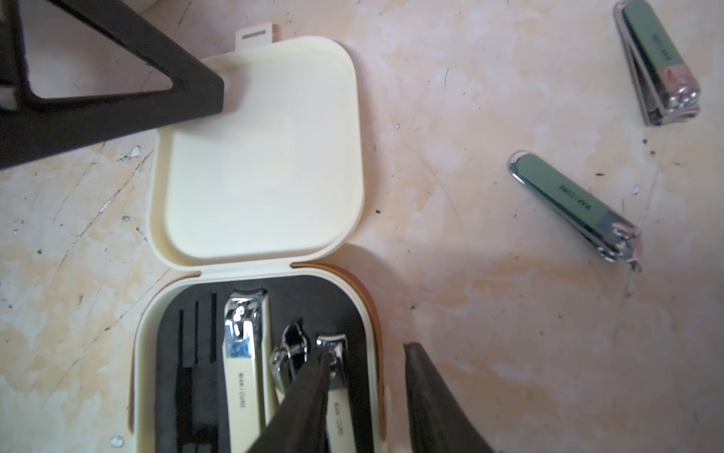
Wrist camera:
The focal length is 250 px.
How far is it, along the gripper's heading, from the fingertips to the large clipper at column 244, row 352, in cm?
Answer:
1.0
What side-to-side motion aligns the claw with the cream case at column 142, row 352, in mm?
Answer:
102 left
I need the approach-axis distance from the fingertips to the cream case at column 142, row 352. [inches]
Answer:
0.6
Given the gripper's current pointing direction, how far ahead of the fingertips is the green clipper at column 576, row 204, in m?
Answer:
0.036
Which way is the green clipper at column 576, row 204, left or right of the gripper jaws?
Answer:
right
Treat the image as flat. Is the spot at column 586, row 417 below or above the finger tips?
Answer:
below
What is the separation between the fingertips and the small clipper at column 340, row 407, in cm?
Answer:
2.3
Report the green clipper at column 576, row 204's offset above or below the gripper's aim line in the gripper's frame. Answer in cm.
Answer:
4.7 up
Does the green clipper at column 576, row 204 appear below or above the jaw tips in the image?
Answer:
above
